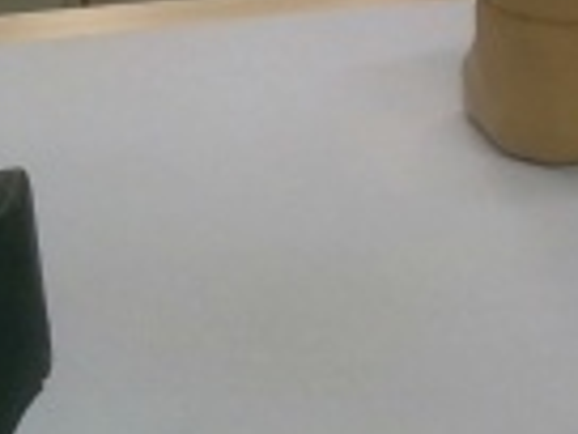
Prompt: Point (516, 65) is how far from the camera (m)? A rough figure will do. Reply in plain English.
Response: The camera is separated from point (516, 65) by 0.33 m.

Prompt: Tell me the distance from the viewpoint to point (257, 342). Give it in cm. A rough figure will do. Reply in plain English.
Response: From the viewpoint of this photo, point (257, 342) is 26 cm away.

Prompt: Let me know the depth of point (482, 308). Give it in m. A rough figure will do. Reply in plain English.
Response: Point (482, 308) is at a depth of 0.27 m.

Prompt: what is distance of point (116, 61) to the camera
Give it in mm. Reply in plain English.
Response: Along the camera's viewing axis, point (116, 61) is 417 mm out.

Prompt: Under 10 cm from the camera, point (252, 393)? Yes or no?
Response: No.

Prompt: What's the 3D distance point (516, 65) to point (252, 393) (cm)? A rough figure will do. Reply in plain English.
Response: The estimated distance from point (252, 393) to point (516, 65) is 16 cm.

